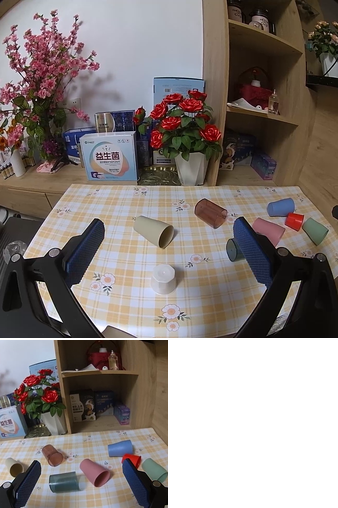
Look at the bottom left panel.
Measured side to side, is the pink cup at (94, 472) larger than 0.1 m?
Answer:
no
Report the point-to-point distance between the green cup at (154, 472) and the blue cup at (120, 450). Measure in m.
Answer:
0.177 m
